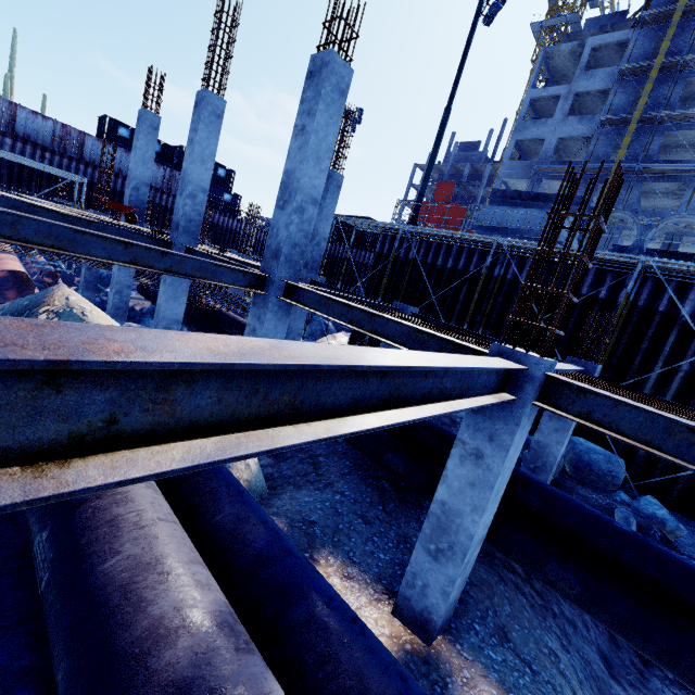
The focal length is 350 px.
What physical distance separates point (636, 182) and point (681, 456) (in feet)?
121

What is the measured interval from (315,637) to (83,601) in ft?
5.21

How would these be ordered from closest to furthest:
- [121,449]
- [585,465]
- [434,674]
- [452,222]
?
[121,449] < [434,674] < [585,465] < [452,222]

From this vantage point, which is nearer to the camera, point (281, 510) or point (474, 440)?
point (474, 440)

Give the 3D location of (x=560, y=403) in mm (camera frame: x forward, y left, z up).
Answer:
(3844, -2360, -619)

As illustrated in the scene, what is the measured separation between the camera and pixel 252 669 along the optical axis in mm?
2029

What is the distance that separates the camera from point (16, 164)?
949 inches

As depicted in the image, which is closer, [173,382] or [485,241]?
[173,382]

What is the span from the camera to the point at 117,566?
2.37 meters

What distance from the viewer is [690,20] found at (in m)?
27.7

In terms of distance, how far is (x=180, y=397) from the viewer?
3.86 feet

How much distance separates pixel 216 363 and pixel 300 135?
22.7 feet

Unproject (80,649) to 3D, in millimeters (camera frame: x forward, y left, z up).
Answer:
(2035, 1561, -1771)

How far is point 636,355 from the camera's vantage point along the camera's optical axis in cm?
1049

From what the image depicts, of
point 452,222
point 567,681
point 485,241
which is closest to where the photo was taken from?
point 567,681

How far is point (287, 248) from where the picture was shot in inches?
270

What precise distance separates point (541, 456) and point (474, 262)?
8.33 meters

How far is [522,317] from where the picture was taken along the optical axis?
14.3 ft

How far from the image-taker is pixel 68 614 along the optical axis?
2209 mm

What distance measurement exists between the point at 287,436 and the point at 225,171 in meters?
44.3

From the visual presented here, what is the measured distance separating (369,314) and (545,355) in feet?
8.62

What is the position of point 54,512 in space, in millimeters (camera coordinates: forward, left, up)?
(2809, 2365, -1330)
